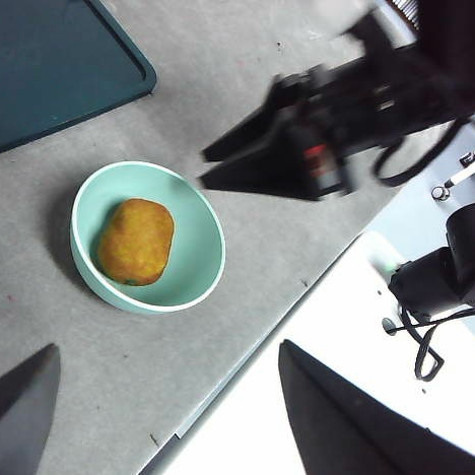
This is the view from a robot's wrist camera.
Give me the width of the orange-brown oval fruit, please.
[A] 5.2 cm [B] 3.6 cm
[A]
